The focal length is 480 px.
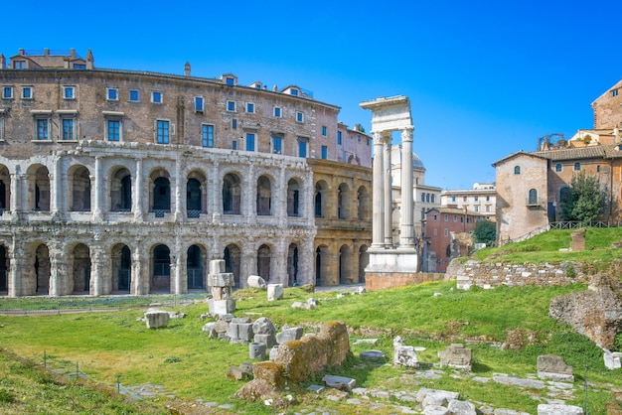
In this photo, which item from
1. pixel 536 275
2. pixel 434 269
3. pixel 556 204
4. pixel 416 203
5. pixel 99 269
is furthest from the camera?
pixel 416 203

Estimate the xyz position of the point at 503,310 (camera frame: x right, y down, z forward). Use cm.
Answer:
(606, 324, 1520)

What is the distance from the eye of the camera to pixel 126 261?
39.6m

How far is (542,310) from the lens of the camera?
48.3 feet

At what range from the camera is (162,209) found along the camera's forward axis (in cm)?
3938

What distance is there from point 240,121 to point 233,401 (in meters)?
32.8

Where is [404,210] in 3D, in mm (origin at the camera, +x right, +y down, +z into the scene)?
(5577, 207, 28641)

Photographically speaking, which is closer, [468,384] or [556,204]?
[468,384]

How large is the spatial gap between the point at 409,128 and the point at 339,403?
69.7 feet

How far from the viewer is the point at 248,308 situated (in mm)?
21891

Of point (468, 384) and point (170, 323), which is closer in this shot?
point (468, 384)

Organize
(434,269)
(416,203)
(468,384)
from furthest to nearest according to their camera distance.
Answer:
(416,203) > (434,269) > (468,384)

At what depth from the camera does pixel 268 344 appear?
14.9 metres

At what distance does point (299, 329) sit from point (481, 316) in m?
5.67

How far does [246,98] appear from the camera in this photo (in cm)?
4062

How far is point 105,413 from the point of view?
8727 mm

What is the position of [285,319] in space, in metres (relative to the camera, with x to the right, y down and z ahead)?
(-0.97, 4.28, 18.47)

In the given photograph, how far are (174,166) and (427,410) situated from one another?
3175cm

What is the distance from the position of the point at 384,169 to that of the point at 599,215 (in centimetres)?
2314

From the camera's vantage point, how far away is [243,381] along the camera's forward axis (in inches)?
440

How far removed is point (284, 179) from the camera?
40.8 metres

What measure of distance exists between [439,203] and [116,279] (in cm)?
4878
